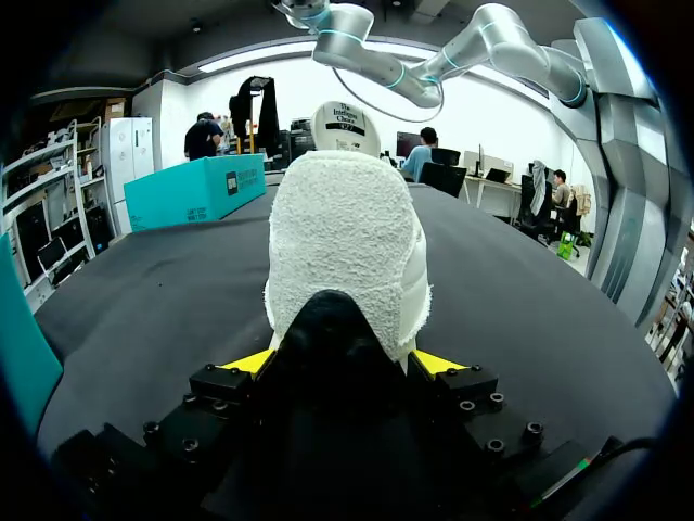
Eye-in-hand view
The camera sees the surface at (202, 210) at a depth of 0.40 metres.
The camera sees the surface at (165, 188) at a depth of 0.37 metres.
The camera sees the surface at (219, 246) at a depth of 0.30 metres.
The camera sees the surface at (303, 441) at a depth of 0.07 metres.
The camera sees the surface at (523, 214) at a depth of 2.10 metres.
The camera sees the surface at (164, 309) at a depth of 0.16 metres.
